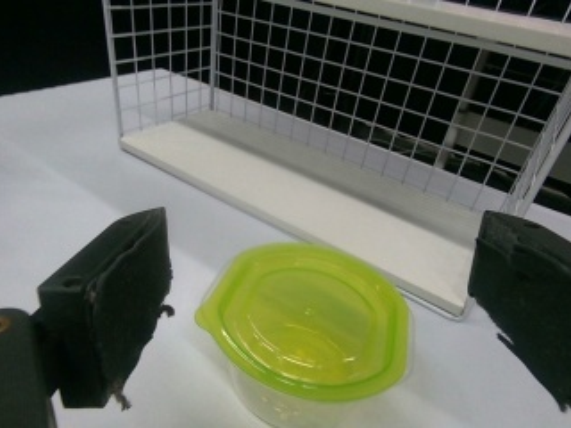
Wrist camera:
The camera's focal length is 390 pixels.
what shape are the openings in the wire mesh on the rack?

small squares or rectangles

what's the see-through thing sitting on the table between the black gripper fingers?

a plastic food container with a lid

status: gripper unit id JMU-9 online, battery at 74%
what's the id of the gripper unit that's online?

the gripper unit id is JMU-9.

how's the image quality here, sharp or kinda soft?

it's a bit soft and grainy, with a dark background.

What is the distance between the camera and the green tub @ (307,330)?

194 millimetres

